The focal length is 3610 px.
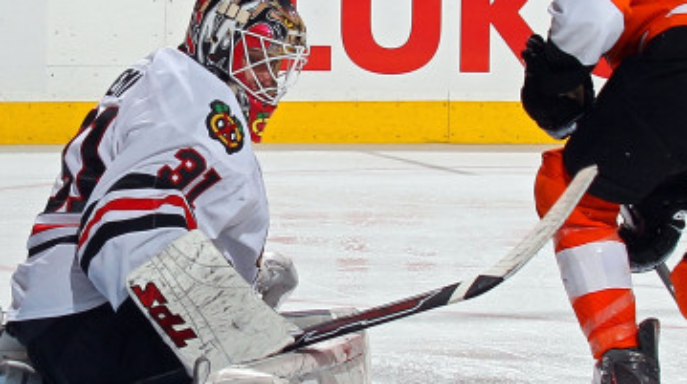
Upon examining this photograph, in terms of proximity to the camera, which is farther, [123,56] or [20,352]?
[123,56]

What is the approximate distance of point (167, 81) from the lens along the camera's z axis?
5238 mm

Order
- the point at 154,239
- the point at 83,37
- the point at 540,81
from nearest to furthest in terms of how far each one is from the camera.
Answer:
the point at 154,239, the point at 540,81, the point at 83,37

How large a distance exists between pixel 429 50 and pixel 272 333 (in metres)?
12.2

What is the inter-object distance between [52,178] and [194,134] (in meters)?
8.75

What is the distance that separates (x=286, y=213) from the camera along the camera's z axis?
12.1m

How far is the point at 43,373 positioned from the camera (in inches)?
224

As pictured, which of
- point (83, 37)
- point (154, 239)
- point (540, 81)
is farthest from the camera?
point (83, 37)

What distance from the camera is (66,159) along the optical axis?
5.48 meters

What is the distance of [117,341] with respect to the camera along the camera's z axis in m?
5.49

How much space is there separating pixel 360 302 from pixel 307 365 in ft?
11.9

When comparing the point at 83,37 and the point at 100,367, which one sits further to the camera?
the point at 83,37

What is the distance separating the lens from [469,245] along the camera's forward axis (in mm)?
10783

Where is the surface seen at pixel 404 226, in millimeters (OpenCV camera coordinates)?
(195, 110, 11534)

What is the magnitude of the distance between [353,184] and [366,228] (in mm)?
2409

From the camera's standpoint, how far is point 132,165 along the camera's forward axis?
5.08 m

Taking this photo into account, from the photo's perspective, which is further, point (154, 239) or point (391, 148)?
point (391, 148)

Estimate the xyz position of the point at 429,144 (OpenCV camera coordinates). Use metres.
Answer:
(0.41, -0.23, 17.23)

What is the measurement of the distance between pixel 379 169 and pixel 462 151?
1.71m

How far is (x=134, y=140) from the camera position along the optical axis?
201 inches

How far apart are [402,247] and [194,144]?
5.50 m

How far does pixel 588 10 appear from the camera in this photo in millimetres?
5573

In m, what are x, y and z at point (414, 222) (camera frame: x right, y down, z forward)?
(0.23, 0.10, 11.73)
